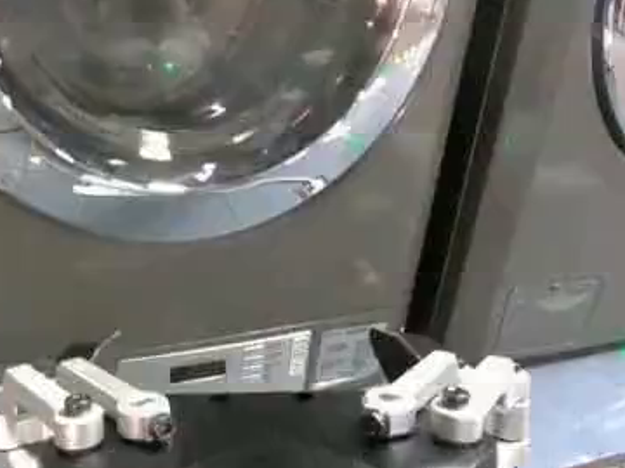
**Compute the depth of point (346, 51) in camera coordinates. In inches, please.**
24.5 inches

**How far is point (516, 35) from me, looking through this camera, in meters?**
0.695 meters

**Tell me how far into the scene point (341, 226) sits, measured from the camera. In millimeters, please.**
718 millimeters

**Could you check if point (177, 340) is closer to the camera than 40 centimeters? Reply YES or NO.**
NO

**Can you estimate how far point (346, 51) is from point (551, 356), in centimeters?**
60.9 centimeters

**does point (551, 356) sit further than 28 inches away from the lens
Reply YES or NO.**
YES

